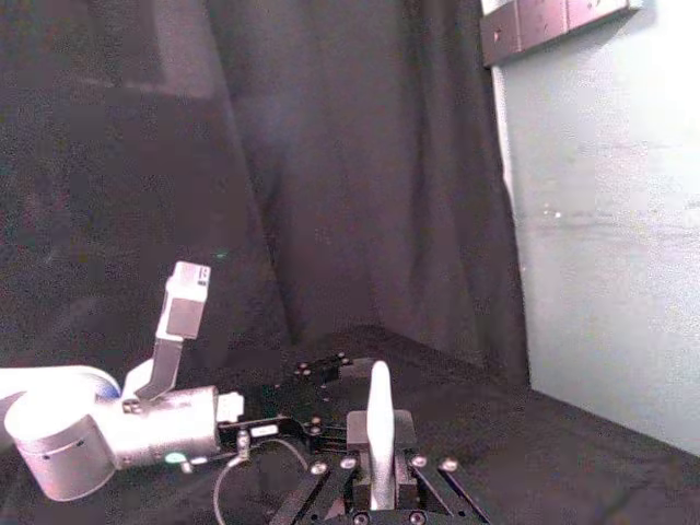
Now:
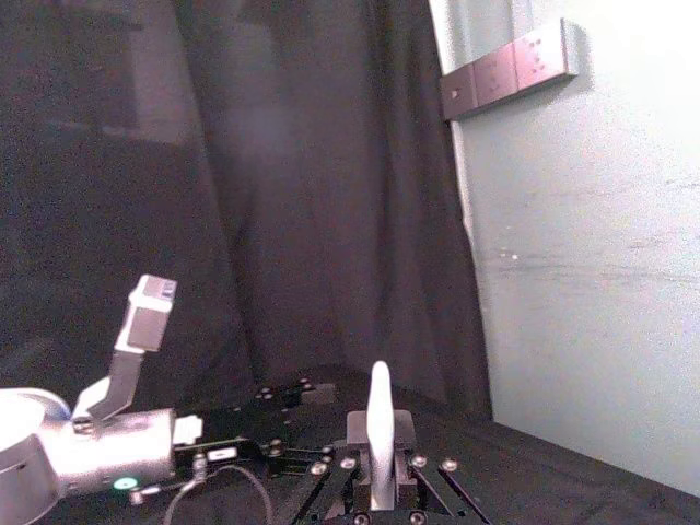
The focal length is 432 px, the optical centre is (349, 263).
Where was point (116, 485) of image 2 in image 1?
[167, 459]
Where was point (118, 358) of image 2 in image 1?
[159, 345]
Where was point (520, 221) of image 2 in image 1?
[565, 176]
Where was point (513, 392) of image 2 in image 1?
[552, 352]
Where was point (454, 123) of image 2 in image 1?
[495, 68]
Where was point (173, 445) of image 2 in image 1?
[217, 423]
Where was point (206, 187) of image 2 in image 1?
[235, 151]
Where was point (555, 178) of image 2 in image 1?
[607, 130]
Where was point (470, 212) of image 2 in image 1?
[511, 167]
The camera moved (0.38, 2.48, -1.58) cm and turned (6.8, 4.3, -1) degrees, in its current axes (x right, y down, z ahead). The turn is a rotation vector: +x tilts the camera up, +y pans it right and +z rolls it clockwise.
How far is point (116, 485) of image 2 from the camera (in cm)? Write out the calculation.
Same point in image 1: (167, 459)
Lens distortion: small
Corrected for the turn = (167, 459) rotated by (-6.8, -4.3, 1) degrees = (110, 530)
Parallax in y = 530 - 485 = 45 px
Pixels from centre = 530 - 263 = 267 px
Depth = (focal length · move down - pixels from centre · move ahead) / parallax = (432 · 2.48 - 267 · (-1.58)) / 45 = (1071.36 - (-421.86)) / 45 = 1493.22 / 45 = 33.2 cm
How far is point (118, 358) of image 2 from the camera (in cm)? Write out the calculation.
Same point in image 1: (159, 345)
Lens distortion: small
Corrected for the turn = (159, 345) rotated by (-6.8, -4.3, 1) degrees = (110, 400)
Parallax in y = 400 - 358 = 42 px
Pixels from centre = 400 - 263 = 137 px
Depth = (focal length · move down - pixels from centre · move ahead) / parallax = (432 · 2.48 - 137 · (-1.58)) / 42 = (1071.36 - (-216.46)) / 42 = 1287.82 / 42 = 30.7 cm
